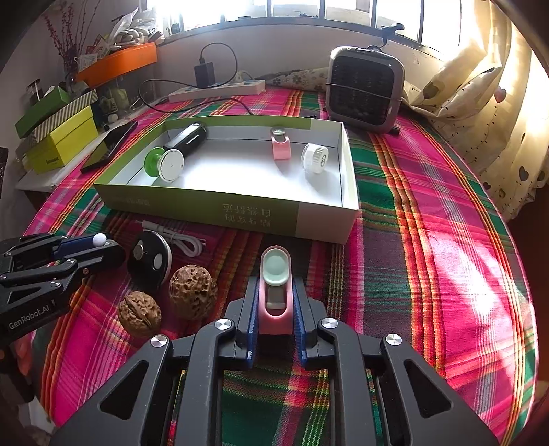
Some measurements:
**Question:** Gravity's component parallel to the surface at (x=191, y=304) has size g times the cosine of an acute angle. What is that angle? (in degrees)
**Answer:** 41°

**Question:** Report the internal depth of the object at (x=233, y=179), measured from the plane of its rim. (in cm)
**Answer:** 3.5 centimeters

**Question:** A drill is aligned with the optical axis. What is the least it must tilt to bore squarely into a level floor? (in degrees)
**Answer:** 41°

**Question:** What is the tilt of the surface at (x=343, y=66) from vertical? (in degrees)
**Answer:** 4°

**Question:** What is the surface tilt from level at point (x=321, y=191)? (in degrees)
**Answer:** 2°

